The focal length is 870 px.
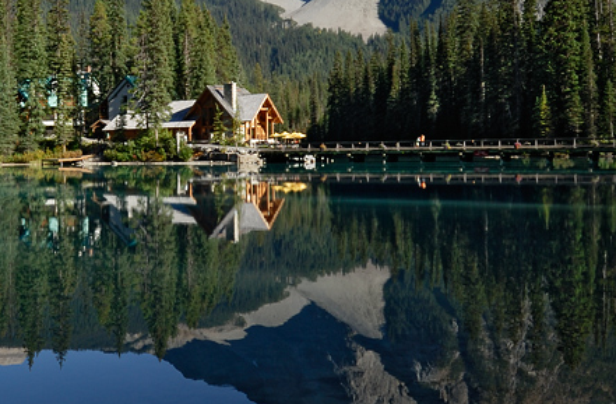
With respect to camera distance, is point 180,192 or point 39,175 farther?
point 39,175

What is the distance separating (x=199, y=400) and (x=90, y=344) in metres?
3.53

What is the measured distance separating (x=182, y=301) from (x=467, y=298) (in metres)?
6.00

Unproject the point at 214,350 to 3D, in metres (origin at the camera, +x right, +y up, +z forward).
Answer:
(-1.66, -2.57, 15.28)

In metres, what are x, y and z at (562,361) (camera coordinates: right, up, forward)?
(3.82, -2.41, 14.28)

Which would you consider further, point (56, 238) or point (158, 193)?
point (158, 193)

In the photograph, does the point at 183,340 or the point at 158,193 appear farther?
the point at 158,193

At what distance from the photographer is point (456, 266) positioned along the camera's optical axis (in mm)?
22866

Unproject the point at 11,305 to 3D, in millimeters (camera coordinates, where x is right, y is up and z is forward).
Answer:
(-6245, -2204, 17824)

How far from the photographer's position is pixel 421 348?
1509 centimetres

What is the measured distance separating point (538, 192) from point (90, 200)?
23.5 meters

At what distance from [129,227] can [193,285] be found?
11638 mm

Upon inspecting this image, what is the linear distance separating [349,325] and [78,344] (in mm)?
5127

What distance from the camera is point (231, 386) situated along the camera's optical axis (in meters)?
13.3

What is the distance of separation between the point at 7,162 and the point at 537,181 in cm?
4534

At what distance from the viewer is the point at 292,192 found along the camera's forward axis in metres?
50.8

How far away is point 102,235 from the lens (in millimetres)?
28957

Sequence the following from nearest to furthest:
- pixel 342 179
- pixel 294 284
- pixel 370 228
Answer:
pixel 294 284
pixel 370 228
pixel 342 179

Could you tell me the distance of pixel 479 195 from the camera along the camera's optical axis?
46.8 meters

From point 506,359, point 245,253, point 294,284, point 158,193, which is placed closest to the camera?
point 506,359

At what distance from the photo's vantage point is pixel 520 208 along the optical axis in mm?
38304

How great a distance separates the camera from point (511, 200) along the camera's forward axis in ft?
141

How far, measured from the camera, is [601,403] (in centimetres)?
1252
